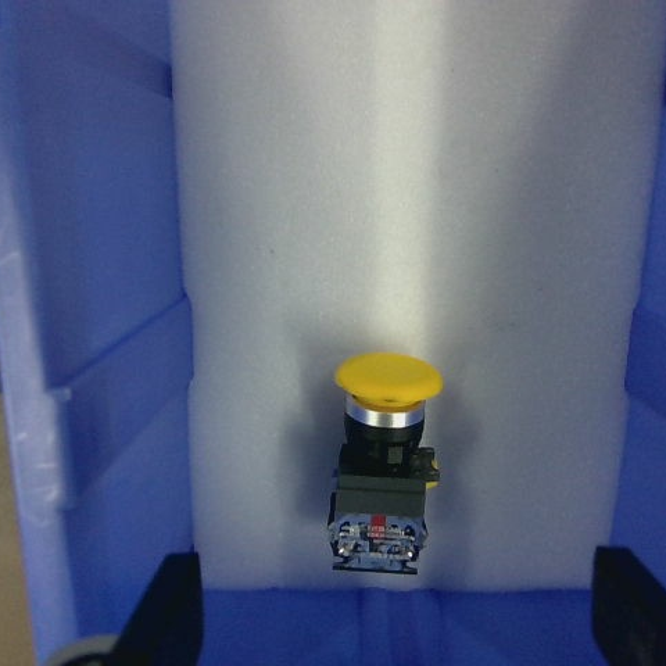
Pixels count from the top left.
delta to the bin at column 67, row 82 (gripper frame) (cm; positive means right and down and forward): (-7.6, -11.6, 0.1)
